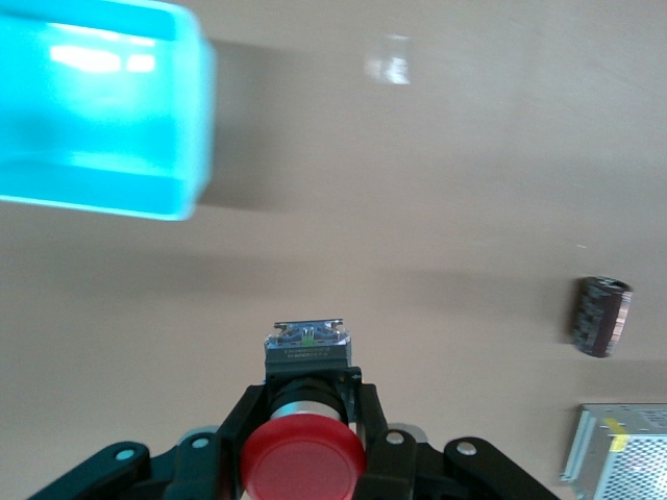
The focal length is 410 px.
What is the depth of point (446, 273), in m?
0.32
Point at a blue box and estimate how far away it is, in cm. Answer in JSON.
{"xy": [100, 116], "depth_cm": 27.1}
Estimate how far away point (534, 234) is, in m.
0.32
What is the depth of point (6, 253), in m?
0.30
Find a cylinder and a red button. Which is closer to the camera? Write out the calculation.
Cylinder: at (601, 316), depth ≈ 31.5 cm
Red button: at (304, 460), depth ≈ 11.8 cm
Comparison: 11.8 < 31.5
Answer: red button
